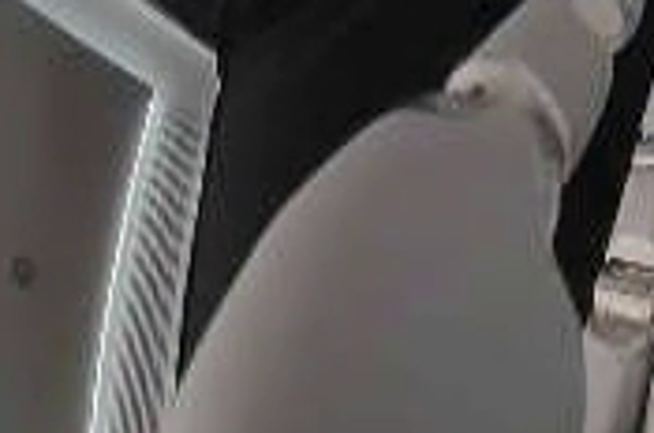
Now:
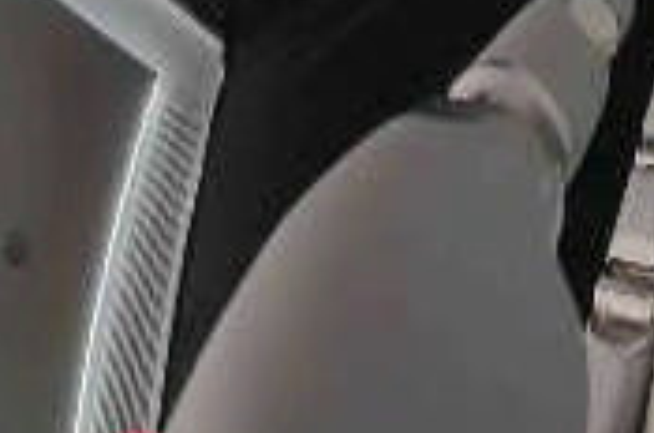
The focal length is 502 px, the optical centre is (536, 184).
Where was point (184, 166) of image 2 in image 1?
[185, 179]
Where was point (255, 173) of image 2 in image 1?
[256, 178]
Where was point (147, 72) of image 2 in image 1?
[143, 88]
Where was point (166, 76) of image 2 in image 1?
[162, 90]
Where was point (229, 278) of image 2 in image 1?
[224, 284]
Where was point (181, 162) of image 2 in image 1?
[181, 176]
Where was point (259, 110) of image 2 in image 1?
[257, 116]
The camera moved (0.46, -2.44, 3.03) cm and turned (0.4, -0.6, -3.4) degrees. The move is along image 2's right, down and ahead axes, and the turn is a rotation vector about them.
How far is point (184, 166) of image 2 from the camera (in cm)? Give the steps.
In image 1: (185, 179)
Lens distortion: too large to triangulate
Depth ~ 140.0 cm
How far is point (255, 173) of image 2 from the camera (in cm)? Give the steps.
In image 1: (256, 178)
Lens distortion: too large to triangulate
Depth ~ 124.0 cm
